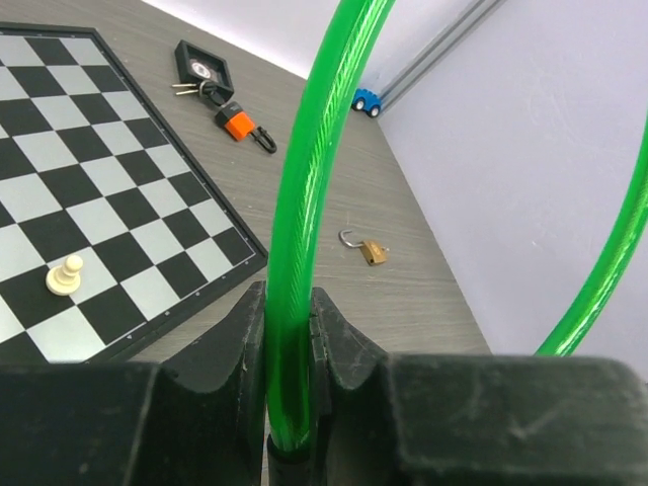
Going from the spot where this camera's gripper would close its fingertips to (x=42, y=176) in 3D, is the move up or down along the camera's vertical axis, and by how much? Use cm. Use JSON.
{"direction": "up", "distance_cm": 6.9}

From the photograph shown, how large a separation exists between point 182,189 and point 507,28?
26.74 inches

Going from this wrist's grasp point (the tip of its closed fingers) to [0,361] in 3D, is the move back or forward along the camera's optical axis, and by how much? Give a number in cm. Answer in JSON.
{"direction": "forward", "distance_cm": 9.1}

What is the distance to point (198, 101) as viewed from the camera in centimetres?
54.2

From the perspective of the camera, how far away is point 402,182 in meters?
0.840

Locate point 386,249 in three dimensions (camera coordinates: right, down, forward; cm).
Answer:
(8.9, 1.0, 64.2)

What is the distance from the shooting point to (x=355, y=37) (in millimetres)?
99

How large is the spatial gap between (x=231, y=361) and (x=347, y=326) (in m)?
0.033

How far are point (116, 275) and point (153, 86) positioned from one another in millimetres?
279

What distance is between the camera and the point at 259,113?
627 millimetres

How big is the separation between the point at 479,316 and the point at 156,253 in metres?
0.576

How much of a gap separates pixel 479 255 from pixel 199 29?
0.583 metres

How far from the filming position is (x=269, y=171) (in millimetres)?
564

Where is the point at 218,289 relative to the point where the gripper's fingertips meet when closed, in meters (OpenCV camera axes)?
(-0.080, 0.022, 0.231)

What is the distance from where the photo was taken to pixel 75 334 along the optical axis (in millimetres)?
276

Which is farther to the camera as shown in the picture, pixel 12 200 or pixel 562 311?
pixel 562 311

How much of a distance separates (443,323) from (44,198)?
0.539 metres

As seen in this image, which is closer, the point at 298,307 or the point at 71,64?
the point at 298,307

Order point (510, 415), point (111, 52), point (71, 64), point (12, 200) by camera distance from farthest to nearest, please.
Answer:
point (111, 52) > point (71, 64) > point (12, 200) > point (510, 415)

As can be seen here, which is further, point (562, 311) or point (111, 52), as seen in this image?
point (562, 311)

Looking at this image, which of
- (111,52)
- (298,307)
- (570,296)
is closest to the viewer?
(298,307)

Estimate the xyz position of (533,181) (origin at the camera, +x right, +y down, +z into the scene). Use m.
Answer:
(0.338, -0.100, 0.733)

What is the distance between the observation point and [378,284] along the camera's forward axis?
23.42 inches

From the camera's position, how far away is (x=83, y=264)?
0.305 m

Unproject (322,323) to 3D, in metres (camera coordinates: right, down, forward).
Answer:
(-0.001, 0.019, 0.105)

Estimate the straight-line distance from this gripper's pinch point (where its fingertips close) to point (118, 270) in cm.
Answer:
22.4

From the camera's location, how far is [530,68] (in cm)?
75.9
